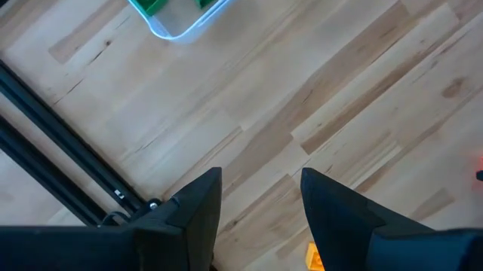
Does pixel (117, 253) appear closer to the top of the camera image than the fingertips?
nope
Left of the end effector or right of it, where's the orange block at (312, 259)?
right
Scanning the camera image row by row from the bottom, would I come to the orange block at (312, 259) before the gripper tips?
yep
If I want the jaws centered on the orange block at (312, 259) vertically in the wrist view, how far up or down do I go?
0.238 m down
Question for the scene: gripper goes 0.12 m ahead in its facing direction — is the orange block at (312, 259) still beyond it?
yep
